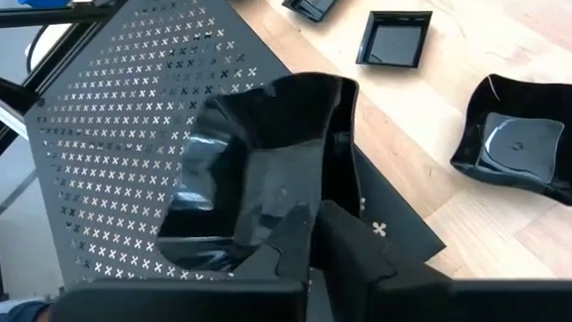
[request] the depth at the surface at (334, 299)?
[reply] roughly 3.3 inches
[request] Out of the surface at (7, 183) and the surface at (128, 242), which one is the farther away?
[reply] the surface at (7, 183)
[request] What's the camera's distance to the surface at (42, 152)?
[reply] roughly 11.5 inches
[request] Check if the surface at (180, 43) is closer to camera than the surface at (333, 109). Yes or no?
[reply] no
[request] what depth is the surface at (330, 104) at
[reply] roughly 5.4 inches
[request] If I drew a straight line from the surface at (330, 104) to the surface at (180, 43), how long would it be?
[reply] roughly 6.6 inches
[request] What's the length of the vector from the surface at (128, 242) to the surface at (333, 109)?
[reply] roughly 7.0 inches
